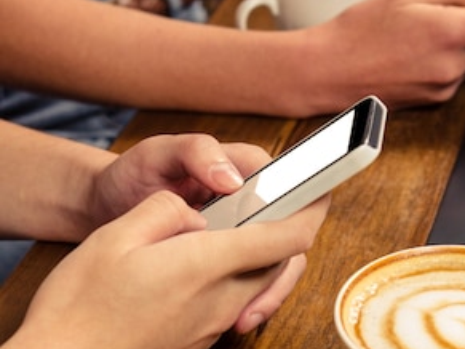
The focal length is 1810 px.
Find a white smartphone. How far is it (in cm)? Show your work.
Position in the image: (306, 168)
Opposite edges: (208, 226), (385, 117)
Span in pixels = sqrt((385 - 208)^2 + (226 - 117)^2) = 208 px
True span: about 9.6 cm
Depth = focal length * true span / span in pixels = 1810 * 9.6 / 208 = 83.5 cm
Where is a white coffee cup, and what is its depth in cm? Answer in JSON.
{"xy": [449, 341], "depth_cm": 79.1}
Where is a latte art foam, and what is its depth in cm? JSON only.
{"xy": [453, 314], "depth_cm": 80.8}
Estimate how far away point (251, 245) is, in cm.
83.9
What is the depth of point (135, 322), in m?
0.82
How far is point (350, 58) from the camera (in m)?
1.07
